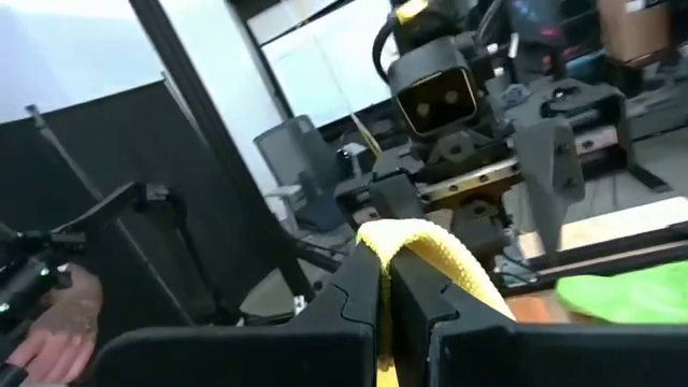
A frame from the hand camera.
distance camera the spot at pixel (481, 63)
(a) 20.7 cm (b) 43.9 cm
a
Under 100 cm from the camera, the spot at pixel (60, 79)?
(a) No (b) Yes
a
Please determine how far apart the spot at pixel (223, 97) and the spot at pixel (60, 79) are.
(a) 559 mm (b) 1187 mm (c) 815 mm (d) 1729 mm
b
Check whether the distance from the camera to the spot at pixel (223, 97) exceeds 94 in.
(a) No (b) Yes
b
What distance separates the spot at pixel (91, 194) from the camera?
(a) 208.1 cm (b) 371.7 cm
a
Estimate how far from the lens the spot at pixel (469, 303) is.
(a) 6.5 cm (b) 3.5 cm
a
